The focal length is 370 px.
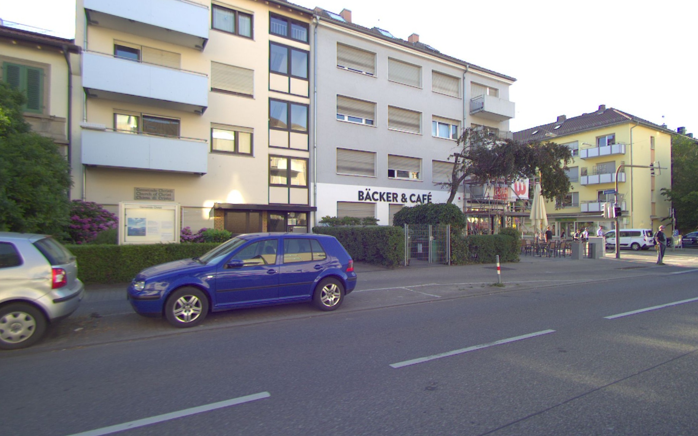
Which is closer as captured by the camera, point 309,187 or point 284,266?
point 284,266

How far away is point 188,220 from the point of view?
16909 mm

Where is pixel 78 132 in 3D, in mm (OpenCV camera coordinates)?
(-9656, -2938, 13642)

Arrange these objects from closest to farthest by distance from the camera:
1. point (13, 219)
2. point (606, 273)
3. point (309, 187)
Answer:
point (13, 219)
point (606, 273)
point (309, 187)

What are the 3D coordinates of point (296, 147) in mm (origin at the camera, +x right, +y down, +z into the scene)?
(-2714, -3542, 19535)

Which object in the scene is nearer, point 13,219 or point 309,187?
point 13,219

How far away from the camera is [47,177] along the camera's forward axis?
9.60 meters

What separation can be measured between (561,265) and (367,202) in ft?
34.5

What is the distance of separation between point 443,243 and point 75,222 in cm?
1271

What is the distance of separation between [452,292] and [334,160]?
13.1m

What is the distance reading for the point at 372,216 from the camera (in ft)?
63.8

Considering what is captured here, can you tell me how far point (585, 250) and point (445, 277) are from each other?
13665 millimetres

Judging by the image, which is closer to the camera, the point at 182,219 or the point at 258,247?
the point at 258,247

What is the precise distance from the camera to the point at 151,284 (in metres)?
5.80

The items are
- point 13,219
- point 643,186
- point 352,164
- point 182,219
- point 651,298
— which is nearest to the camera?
point 651,298

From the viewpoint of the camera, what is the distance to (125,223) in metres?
9.93

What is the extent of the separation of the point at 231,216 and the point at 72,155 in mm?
6417

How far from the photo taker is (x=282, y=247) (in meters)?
6.89

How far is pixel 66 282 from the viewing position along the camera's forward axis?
556 cm

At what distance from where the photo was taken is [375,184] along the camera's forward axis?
71.3ft

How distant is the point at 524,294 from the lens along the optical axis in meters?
8.60

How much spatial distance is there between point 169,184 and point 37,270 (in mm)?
12085

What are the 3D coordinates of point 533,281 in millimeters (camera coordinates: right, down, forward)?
(5306, 1755, 10674)
